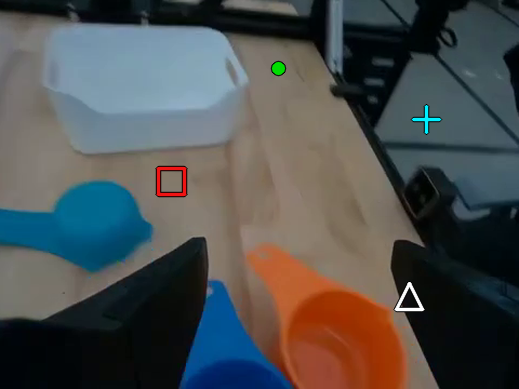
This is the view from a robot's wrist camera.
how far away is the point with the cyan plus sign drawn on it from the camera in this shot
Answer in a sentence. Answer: The camera is 2222 mm from the point with the cyan plus sign drawn on it.
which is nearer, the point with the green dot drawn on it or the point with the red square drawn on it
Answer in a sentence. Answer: It's the point with the red square drawn on it.
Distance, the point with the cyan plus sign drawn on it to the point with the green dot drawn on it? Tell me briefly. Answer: I'd say 1979 mm.
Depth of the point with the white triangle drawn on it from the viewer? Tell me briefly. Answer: It's about 93 mm away.
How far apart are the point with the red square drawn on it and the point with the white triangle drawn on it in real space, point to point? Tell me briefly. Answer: It comes to 304 mm.
